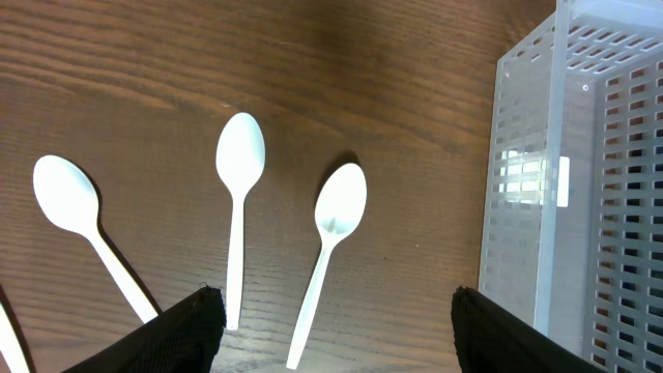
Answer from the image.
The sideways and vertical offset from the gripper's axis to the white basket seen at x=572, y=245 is 218 mm right and 109 mm down.
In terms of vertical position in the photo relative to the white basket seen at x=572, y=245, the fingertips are further down.
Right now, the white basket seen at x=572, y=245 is 303 mm from the gripper tips.
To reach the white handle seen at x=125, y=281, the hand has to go left.
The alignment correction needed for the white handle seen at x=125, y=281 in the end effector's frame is 156 mm left and 102 mm down.
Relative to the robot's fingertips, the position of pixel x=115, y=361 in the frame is lower.
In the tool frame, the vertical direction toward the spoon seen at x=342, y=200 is down.
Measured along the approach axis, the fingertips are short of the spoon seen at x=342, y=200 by 165 mm.
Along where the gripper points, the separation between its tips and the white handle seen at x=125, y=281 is 123 mm.
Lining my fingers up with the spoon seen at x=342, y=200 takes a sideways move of 7 mm right.
